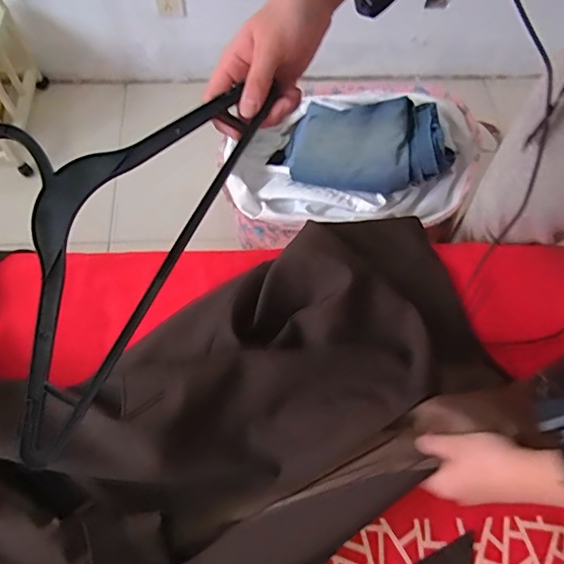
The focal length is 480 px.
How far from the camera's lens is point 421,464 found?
0.55m

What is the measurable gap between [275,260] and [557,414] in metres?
0.42

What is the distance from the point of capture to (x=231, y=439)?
24.26 inches

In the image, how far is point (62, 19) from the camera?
1.31 m

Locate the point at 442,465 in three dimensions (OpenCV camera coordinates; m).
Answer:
(0.172, 0.198, 0.538)

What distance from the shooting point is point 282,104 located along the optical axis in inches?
17.34

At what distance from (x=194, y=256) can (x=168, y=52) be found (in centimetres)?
100.7

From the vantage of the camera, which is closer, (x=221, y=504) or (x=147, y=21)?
(x=221, y=504)

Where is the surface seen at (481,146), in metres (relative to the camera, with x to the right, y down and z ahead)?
(0.391, -0.267, 0.967)

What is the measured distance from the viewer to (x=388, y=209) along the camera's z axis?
0.95 meters

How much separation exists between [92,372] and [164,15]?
1.17m

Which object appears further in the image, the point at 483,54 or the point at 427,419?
the point at 483,54

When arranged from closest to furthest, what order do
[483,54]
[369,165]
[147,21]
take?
1. [369,165]
2. [147,21]
3. [483,54]

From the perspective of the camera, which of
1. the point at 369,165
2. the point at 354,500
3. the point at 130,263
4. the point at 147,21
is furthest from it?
the point at 147,21

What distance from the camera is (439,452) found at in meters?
0.55

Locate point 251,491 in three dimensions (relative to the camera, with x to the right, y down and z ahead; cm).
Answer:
(-3.9, 26.0, 60.5)

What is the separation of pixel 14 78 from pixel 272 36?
4.573ft

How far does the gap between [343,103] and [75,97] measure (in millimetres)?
943

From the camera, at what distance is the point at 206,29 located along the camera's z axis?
4.899 feet

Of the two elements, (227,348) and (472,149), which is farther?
(472,149)

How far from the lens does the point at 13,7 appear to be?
4.064ft

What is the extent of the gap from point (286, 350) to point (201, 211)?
286 mm

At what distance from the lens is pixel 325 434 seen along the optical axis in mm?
612
